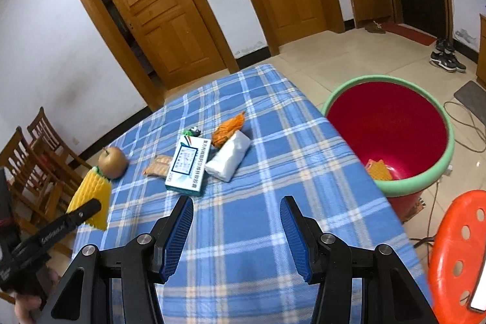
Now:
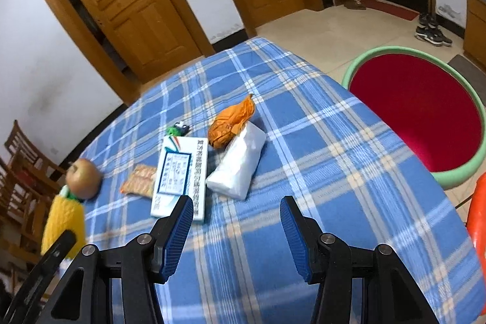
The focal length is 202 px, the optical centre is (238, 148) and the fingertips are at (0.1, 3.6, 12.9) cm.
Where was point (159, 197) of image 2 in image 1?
[172, 173]
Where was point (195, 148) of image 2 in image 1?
[201, 145]
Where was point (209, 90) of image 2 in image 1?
[219, 105]
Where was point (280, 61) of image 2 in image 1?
[276, 86]
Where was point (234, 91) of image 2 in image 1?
[237, 107]
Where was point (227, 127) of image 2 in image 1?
[225, 133]
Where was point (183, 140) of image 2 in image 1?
[194, 139]
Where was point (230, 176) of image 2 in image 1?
[220, 164]
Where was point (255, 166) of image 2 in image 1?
[239, 161]
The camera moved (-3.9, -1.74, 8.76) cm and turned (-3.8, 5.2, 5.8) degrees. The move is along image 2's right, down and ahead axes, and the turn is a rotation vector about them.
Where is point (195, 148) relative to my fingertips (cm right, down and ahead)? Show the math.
In image 1: (201, 145)
Lens distortion: small
With the camera's turn undone = (201, 145) rotated by (3.8, -5.2, -5.8) degrees = (181, 136)
Shift in x = 181 - 195 = -14 px
Pixels from centre = 181 - 238 = -57 px
Depth = (focal length * move right - pixels from centre * move ahead) / shift = (202 * (-3.9) - (-57) * 8.76) / (-14) = (-787.8 - (-499.32)) / (-14) = -288.48 / (-14) = 20.6 cm
Right of the camera = (x - centre x) * depth / focal length = (195 - 238) * 20.6 / 202 = -4.4 cm
Down from the camera = (y - centre y) * depth / focal length = (148 - 148) * 20.6 / 202 = 0.0 cm
From the fingertips = (right, down, depth) - fingertips = (-4.4, 0.0, 20.6) - (0.1, 3.6, 12.9) = (-4.5, -3.6, 7.7) cm
Would closing now pinch that exact spot? no
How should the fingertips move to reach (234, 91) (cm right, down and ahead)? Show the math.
In image 1: (237, 107)
Lens distortion: small
With the camera's turn undone = (237, 107) rotated by (3.8, -5.2, -5.8) degrees = (214, 94)
Shift in x = 214 - 234 = -20 px
Pixels from centre = 214 - 238 = -24 px
Depth = (focal length * move right - pixels from centre * move ahead) / shift = (202 * (-3.9) - (-24) * 8.76) / (-20) = (-787.8 - (-210.24)) / (-20) = -577.56 / (-20) = 28.9 cm
Right of the camera: about -0.6 cm
Down from the camera: about -8.4 cm
From the fingertips = (right, down, depth) - fingertips = (-0.6, -8.4, 28.9) - (0.1, 3.6, 12.9) = (-0.7, -12.0, 16.0) cm
Would closing now pinch that exact spot? no
